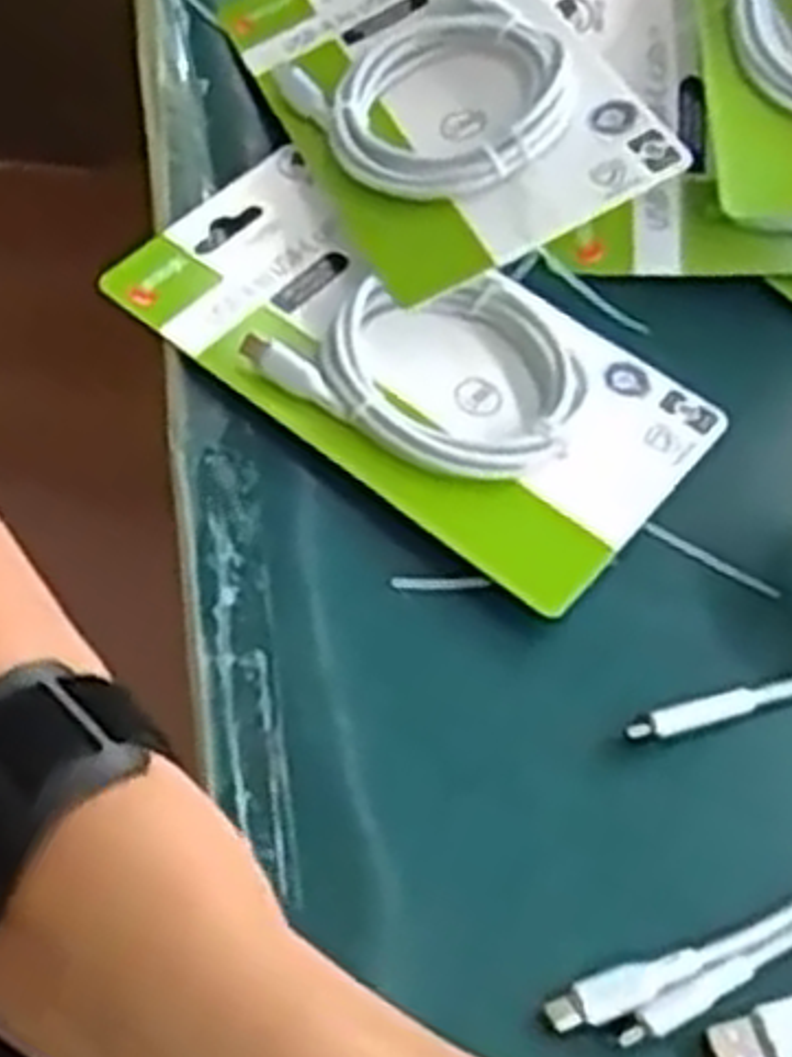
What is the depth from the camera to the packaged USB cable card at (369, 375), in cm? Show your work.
Edge pixels: (201, 204), (643, 531)
Real size across the line of sight ≈ 17.4 cm
Size in the image = √((643 − 201)² + (531 − 204)²) = 550 px
Focal length ≈ 1510 px
Distance from the camera = focal length × real size ÷ size in the image = 1510 × 17.4 ÷ 550 = 47.8 cm
